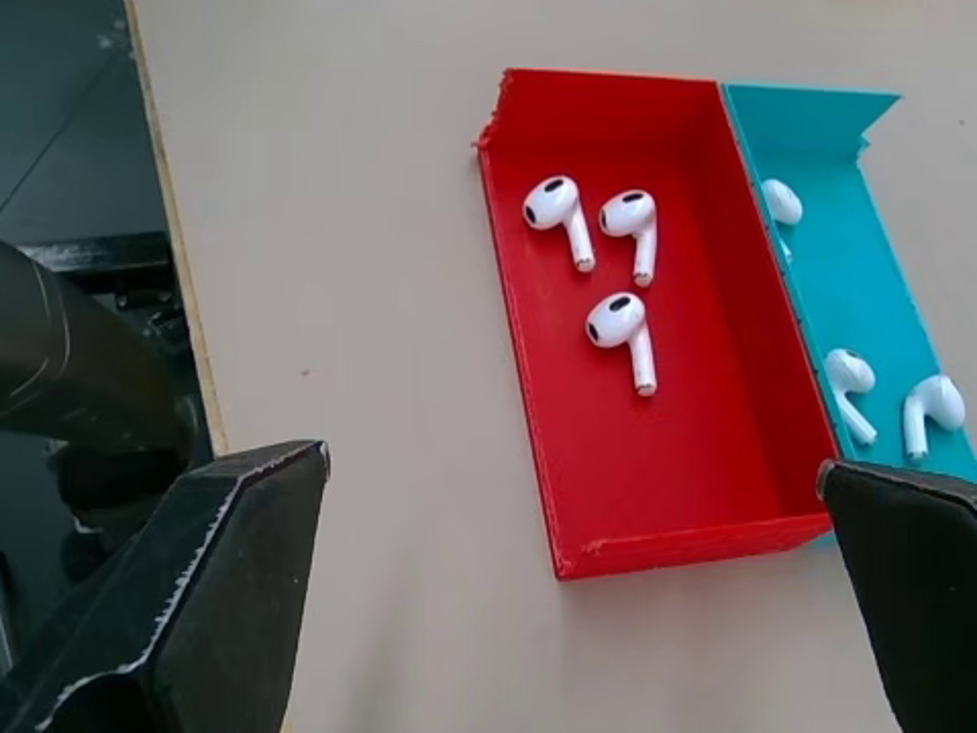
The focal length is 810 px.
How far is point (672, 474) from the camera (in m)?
0.234
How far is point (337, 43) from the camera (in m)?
0.277
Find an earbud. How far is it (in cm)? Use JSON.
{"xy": [553, 203], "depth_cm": 25.1}
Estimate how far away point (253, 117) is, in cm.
25.6
